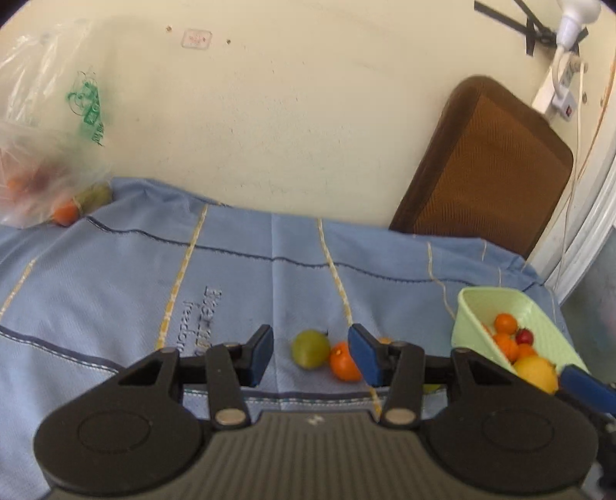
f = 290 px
(1) In the camera image, which one lacks the other on its right side: the green fruit at (311, 346) or the tan fruit at (535, 370)?
Solution: The tan fruit.
(2) If the green fruit at (311, 346) were exchanged with the tan fruit at (535, 370), would the green fruit at (311, 346) have to travel rightward in the camera's view?
Solution: Yes.
(3) Would you need to add to the green tray at (480, 304)'s x-coordinate to reach the centre's x?
Solution: No.
(4) Is there more horizontal room between the green tray at (480, 304) and the right edge of the photo than between it and the left edge?
Solution: No.
